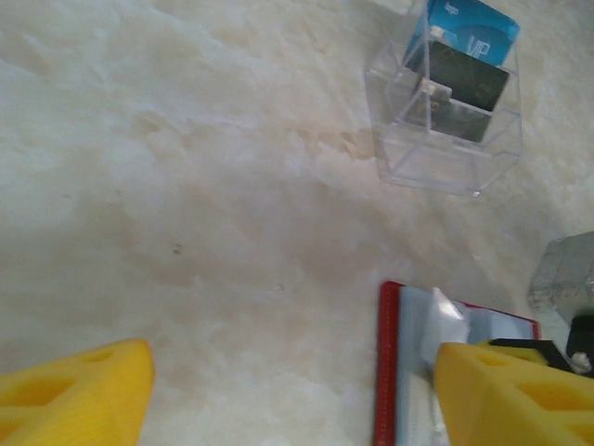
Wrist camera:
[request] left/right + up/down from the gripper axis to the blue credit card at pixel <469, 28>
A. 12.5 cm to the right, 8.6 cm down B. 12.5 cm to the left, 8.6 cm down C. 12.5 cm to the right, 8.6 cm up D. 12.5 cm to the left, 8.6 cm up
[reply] C.
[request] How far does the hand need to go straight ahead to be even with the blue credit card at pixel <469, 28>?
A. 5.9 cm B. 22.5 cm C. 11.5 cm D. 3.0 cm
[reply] B.
